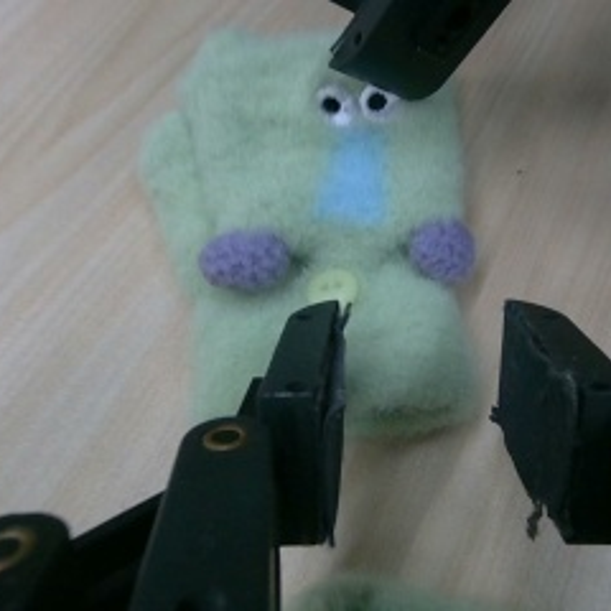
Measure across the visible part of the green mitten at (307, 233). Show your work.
True size ≈ 7.3 cm
Opposite edges: (169, 252), (464, 212)
Size in the image = √((464 - 169)² + (252 - 212)²) = 298 px
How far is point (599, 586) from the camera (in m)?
0.111
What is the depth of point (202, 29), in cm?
17.4
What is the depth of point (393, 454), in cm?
12.2
